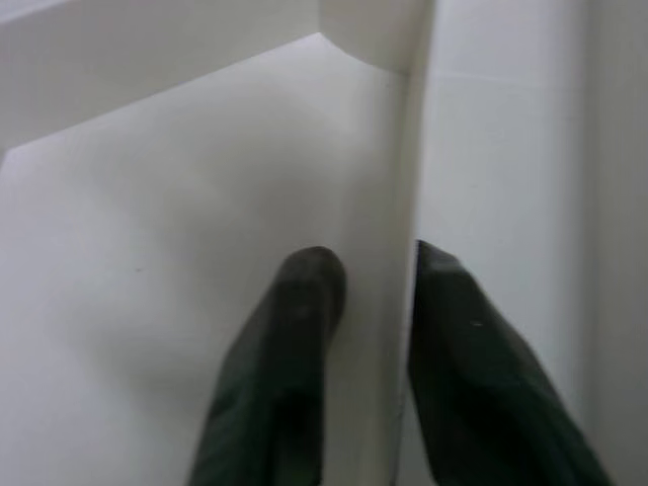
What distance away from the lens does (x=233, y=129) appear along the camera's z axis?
0.415 feet

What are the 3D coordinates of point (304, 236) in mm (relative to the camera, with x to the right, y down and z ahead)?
(-8, 0, 114)

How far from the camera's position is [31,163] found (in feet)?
0.43

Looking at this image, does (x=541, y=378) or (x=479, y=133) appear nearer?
(x=541, y=378)

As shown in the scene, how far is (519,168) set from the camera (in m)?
0.12

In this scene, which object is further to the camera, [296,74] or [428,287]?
[296,74]

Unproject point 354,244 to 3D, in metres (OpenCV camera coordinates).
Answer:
(0.006, 0.002, 0.111)

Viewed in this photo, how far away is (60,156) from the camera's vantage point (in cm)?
13.0

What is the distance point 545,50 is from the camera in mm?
128

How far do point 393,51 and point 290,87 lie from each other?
0.03 meters

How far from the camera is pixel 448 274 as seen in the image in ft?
0.23

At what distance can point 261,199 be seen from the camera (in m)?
0.12

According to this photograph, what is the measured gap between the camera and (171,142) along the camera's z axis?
0.416ft

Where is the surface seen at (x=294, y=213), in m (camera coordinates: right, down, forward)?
(-0.011, -0.007, 0.117)

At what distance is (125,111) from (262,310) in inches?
3.76

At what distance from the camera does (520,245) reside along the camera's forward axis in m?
0.11

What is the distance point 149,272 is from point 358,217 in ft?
0.20

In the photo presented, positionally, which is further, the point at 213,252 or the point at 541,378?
the point at 213,252

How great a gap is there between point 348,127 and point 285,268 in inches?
2.35
